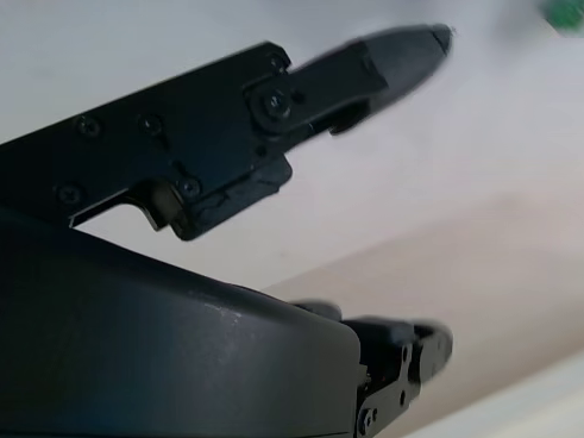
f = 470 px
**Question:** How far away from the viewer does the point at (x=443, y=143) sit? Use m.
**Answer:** approx. 0.54m

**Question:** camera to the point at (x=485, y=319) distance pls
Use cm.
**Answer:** approx. 98cm

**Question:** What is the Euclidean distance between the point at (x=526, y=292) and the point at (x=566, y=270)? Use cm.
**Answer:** approx. 11cm

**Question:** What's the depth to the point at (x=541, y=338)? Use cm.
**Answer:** approx. 96cm

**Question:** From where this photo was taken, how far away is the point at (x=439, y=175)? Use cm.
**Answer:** approx. 60cm

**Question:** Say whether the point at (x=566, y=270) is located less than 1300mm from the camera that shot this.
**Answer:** yes

